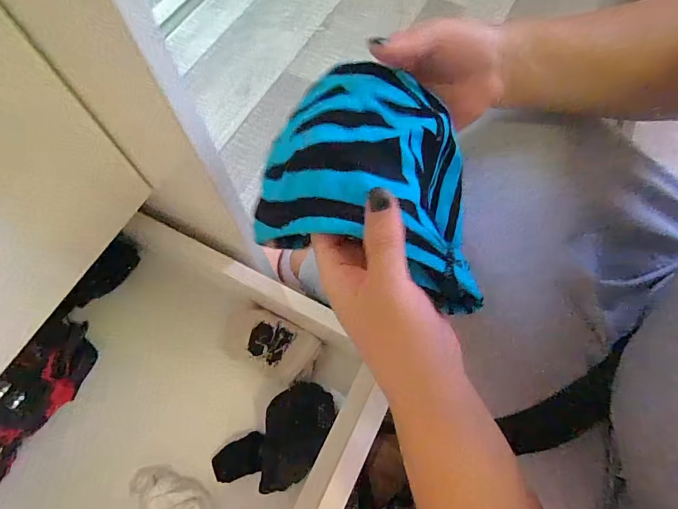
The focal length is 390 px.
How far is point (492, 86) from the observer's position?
0.263 meters

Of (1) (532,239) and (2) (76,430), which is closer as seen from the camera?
(1) (532,239)

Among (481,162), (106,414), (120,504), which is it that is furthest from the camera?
(106,414)

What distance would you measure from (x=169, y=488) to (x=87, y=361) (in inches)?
7.71

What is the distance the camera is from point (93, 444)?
0.473 metres

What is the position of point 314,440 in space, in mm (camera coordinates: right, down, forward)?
(-26, 207, 427)

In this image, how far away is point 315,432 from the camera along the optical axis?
431 millimetres

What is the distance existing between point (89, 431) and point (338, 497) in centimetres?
35.9

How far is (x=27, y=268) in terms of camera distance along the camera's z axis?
1.120 ft

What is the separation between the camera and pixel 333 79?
0.800 ft

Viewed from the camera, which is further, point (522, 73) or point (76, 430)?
point (76, 430)

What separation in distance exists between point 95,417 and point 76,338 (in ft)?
0.337

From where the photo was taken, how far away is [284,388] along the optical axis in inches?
17.77

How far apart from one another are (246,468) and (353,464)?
0.187 metres

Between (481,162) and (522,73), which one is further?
(481,162)

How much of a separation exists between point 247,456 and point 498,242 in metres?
0.360

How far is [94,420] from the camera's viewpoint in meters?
0.488

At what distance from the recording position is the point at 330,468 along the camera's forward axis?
1.159 feet

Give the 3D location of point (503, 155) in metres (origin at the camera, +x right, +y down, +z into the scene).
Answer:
(0.130, -0.077, 0.300)

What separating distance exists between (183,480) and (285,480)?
113 millimetres

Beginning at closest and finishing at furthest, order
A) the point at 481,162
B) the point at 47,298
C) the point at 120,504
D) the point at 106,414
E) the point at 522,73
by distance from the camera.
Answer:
the point at 522,73
the point at 481,162
the point at 47,298
the point at 120,504
the point at 106,414

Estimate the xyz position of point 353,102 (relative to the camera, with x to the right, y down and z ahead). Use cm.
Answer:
(0.9, -9.1, 23.1)

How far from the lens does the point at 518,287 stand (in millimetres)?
305
